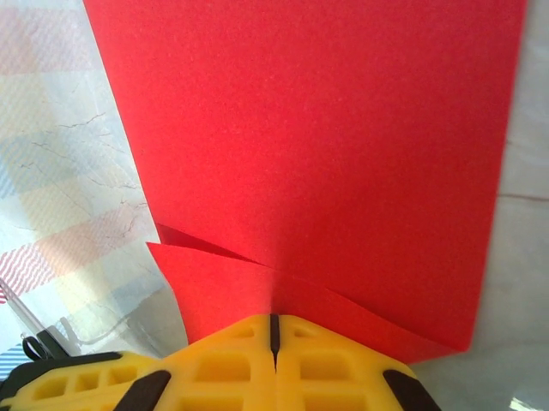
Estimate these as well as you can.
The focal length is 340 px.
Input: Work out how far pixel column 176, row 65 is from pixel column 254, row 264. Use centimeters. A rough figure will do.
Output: 5
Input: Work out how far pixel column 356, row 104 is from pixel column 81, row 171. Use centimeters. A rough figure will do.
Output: 13
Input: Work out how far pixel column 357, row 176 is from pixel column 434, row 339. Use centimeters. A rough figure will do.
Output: 3
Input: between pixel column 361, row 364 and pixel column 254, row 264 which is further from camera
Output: pixel column 254, row 264
